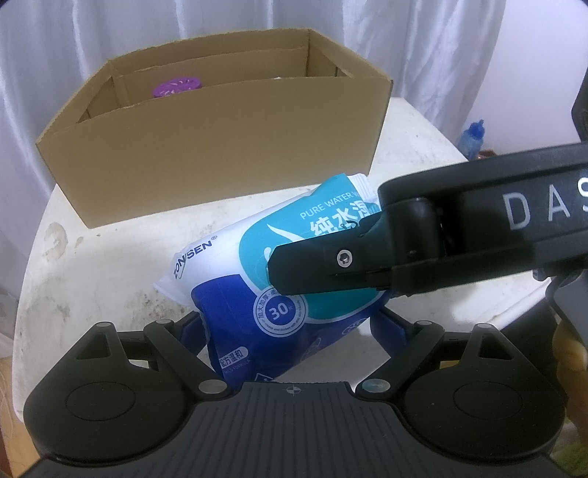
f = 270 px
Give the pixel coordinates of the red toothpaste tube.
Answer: I don't see the red toothpaste tube anywhere in the frame.
How far off is the spot at pixel (233,150) from the wipes at (257,279) in inches?
Answer: 4.6 inches
how far is it the spot at pixel (433,396) to the spot at pixel (377,169)
Report lengths in inches.
Answer: 9.8 inches
